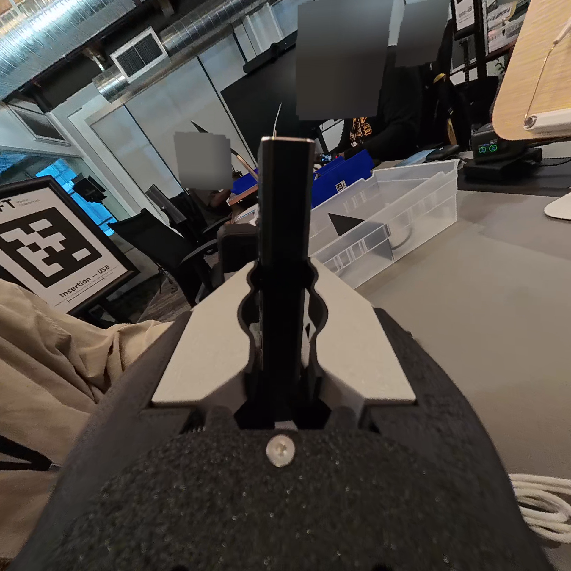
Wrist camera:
(1) What distance is there between point (496, 440) and point (164, 292)? Report lengths in meters. Roughly is fine. Answer in JSON.
Solution: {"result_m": 4.3}
(2) farther from camera: point (188, 408) than point (43, 121)? Answer in JSON.
Solution: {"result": false}
(3) What distance is point (164, 292) from the camera at? Report lengths in meters. Roughly is fine. Answer in JSON.
Solution: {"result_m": 3.9}
(4) Estimate the distance from the camera to point (26, 59). Report lengths in meters. Roughly is fine. Answer in JSON.
Solution: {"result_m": 2.3}
(5) What's the z-distance of point (199, 51) from the camera? Report lengths in meters. Roughly is fine. Answer in JSON.
Solution: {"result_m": 4.0}
(6) Need depth of point (496, 440) from the camera. Report lengths in meters. Roughly is fine. Answer in JSON.
Solution: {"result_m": 0.2}
